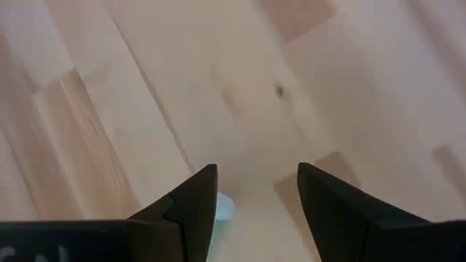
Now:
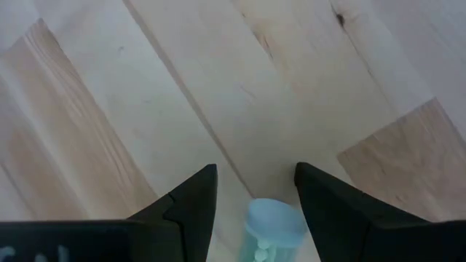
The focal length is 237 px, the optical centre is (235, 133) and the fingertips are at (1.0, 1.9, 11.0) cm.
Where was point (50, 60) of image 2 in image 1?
[78, 99]
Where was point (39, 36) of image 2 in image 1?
[72, 81]
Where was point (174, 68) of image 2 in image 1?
[165, 112]
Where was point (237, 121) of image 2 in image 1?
[205, 154]
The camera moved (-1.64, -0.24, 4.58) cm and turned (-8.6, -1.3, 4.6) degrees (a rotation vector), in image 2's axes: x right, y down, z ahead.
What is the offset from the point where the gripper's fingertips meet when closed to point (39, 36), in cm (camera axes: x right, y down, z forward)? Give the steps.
Match in image 1: (72, 81)
Lens distortion: small
With the camera's turn undone = (72, 81) rotated by (8.6, 1.3, -4.6) degrees = (68, 57)
Disparity in x = 68 − 39 = 29 px
Pixels from centre = 68 − 235 = -167 px
Depth = (focal length × move right − pixels from centre × move ahead) ÷ disparity = (237 × (-1.64) − (-167) × 4.58) ÷ 29 = (-388.68 − (-764.86)) ÷ 29 = 376.18 ÷ 29 = 13.0 cm
Right of the camera ≈ -10.9 cm
Down from the camera ≈ -5.4 cm
Offset = (right, down, depth) − fingertips = (-10.9, -5.4, 13.0) − (1.0, 1.9, 11.0) = (-11.9, -7.3, 2.0) cm
Between the fingers? no
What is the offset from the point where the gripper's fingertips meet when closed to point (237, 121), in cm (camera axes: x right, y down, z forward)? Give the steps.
Match in image 1: (205, 154)
Lens distortion: small
With the camera's turn undone = (205, 154) rotated by (8.6, 1.3, -4.6) degrees = (211, 120)
Disparity in x = 211 − 237 = -26 px
Pixels from centre = 211 − 235 = -24 px
Depth = (focal length × move right − pixels from centre × move ahead) ÷ disparity = (237 × (-1.64) − (-24) × 4.58) ÷ (-26) = (-388.68 − (-109.92)) ÷ (-26) = -278.76 ÷ (-26) = 10.7 cm
Right of the camera = (x − centre x) × depth ÷ focal length = (237 − 235) × 10.7 ÷ 237 = 0.1 cm
Down from the camera = (y − centre y) × depth ÷ focal length = (121 − 133) × 10.7 ÷ 237 = -0.5 cm
Offset = (right, down, depth) − fingertips = (0.1, -0.5, 10.7) − (1.0, 1.9, 11.0) = (-0.9, -2.4, -0.3) cm
Between the fingers? no
